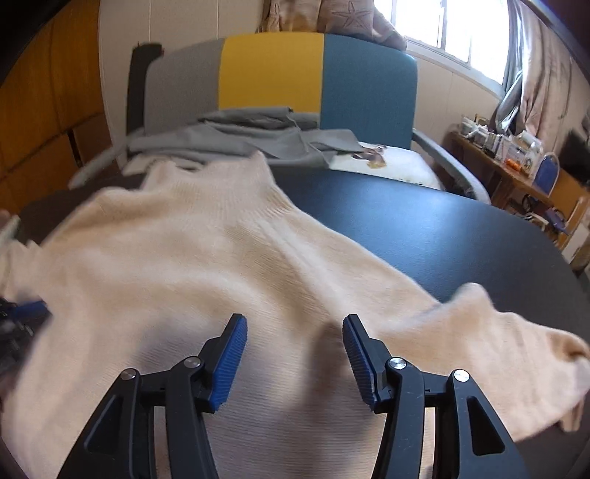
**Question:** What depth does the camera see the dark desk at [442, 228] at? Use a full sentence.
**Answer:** The dark desk at [442, 228] sits 0.263 m from the camera.

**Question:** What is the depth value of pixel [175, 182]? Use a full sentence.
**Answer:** The z-distance from the camera to pixel [175, 182] is 0.253 m.

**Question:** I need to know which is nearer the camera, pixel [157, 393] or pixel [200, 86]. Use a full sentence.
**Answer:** Between pixel [157, 393] and pixel [200, 86], the one more in the foreground is pixel [157, 393].

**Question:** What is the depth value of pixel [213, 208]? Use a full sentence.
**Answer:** Pixel [213, 208] lies at roughly 0.237 m from the camera.

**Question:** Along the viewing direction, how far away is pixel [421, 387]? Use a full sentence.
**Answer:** The image puts pixel [421, 387] at a depth of 0.062 m.

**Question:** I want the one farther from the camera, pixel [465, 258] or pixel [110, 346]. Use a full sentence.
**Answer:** In this photo, of pixel [465, 258] and pixel [110, 346], the more distant one is pixel [465, 258].

